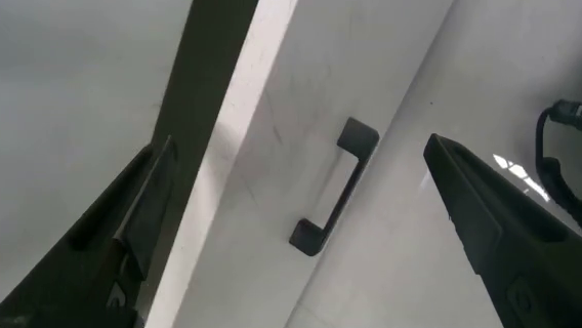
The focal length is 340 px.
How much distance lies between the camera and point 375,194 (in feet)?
2.277

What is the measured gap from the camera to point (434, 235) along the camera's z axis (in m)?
0.686

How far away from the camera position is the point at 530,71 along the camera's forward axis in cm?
59.2

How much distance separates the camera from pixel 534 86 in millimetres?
589

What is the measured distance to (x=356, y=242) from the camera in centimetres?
71.8

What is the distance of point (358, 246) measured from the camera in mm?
719

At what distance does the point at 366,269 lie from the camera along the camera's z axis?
0.721m

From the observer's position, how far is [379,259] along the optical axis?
71.5 centimetres
